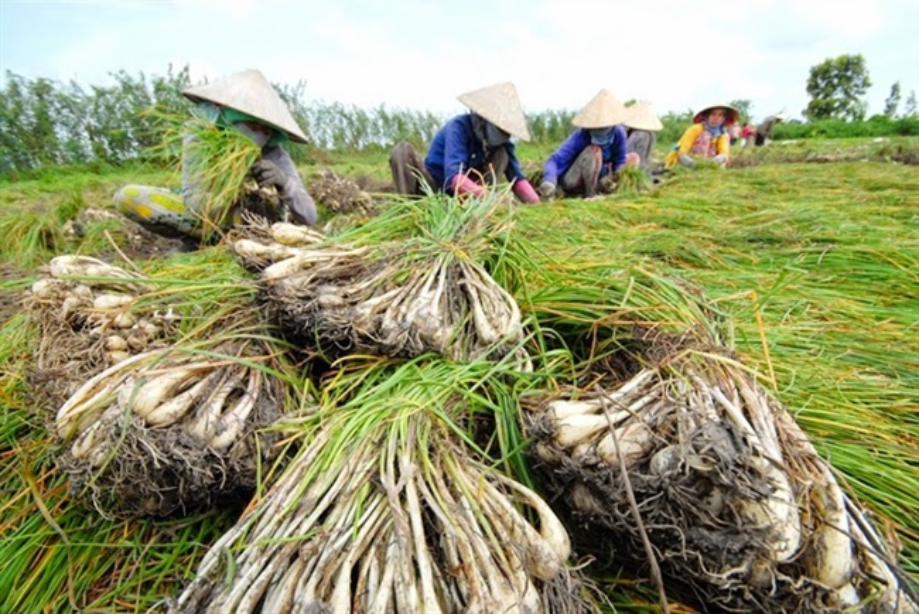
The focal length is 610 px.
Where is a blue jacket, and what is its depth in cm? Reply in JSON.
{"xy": [463, 153], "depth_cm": 260.8}
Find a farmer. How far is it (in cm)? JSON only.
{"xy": [269, 170], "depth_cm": 182.4}
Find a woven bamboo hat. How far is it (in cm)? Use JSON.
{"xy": [250, 101], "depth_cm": 185.5}
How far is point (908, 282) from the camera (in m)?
1.510
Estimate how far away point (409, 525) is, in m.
0.799
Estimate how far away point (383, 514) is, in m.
0.811
